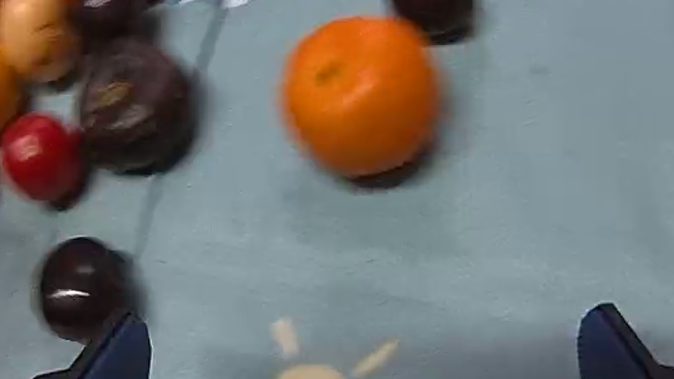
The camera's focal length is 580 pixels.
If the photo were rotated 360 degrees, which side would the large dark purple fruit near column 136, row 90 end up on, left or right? left
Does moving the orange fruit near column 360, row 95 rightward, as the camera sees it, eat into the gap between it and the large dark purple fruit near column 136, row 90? no
